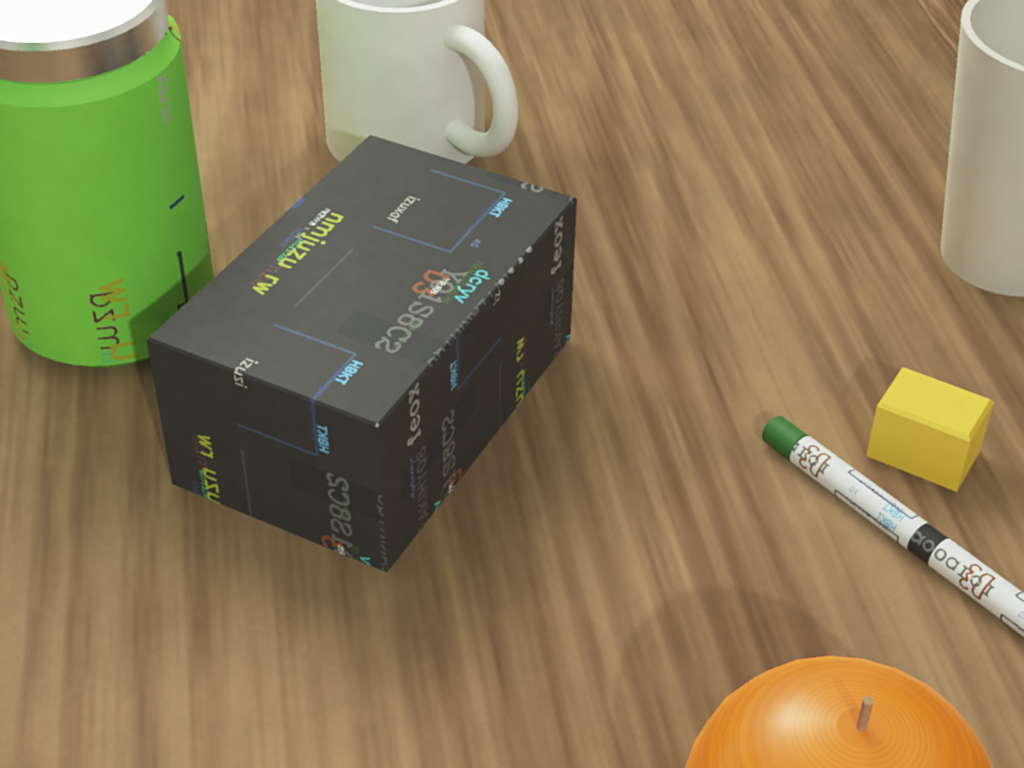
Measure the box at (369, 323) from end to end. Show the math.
Actual size ≈ 14.6 cm
Edge pixels: (227, 506), (489, 171)
Apparent size = √((489 − 227)² + (506 − 171)²) = 425 px
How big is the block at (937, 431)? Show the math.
Actual size ≈ 3.7 cm
Edge pixels: (877, 407), (980, 448)
Apparent size = √((980 − 877)² + (448 − 407)²) = 111 px
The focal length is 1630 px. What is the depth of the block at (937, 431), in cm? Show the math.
Distance from the camera = focal length × actual size ÷ apparent size = 1630 × 3.7 ÷ 111 = 54.3 cm
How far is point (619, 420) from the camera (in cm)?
56.6
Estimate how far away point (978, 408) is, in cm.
53.5
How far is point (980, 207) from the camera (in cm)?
60.1
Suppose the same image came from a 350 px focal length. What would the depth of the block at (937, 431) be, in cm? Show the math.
Distance from the camera = focal length × actual size ÷ apparent size = 350 × 3.7 ÷ 111 = 11.7 cm
